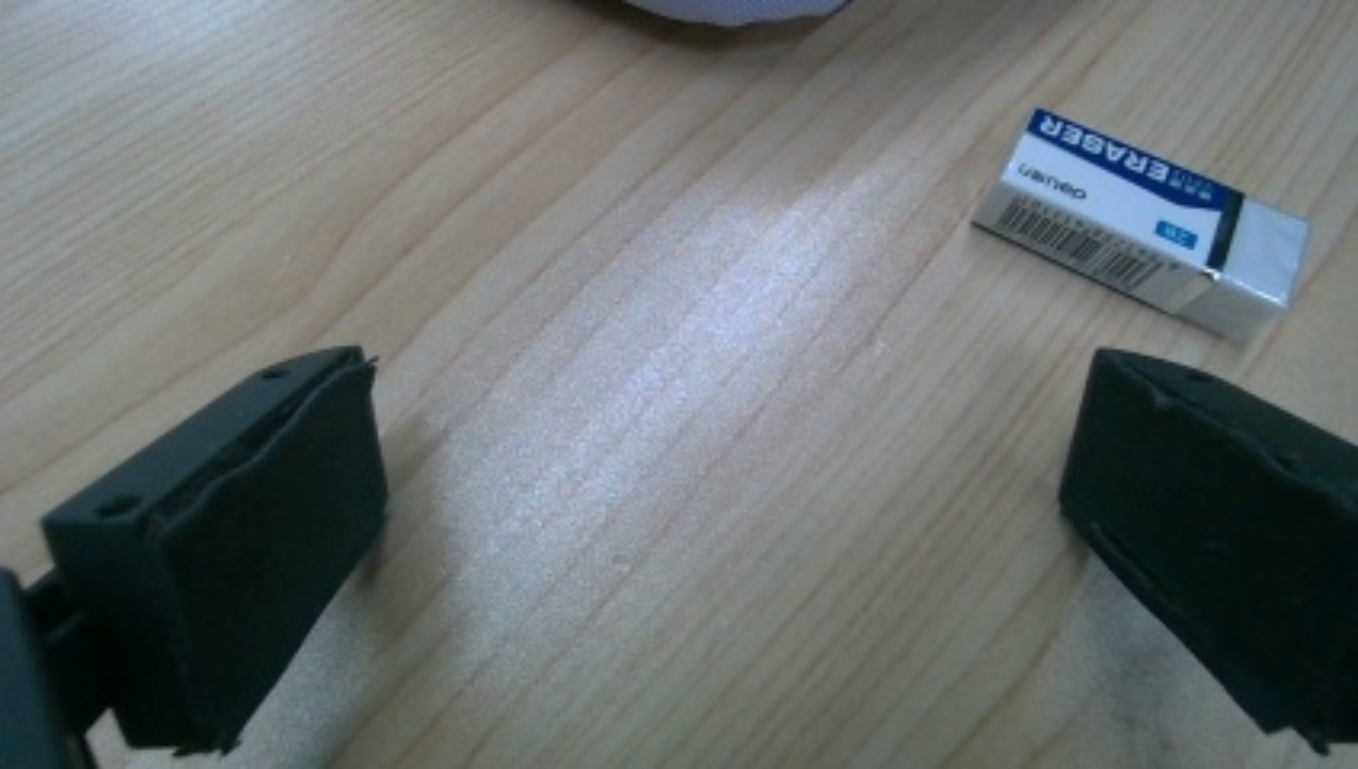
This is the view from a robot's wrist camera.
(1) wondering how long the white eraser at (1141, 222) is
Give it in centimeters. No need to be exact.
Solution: 4 cm
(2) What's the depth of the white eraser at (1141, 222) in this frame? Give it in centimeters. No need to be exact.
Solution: 10 cm
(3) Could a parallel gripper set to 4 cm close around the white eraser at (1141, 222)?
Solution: yep
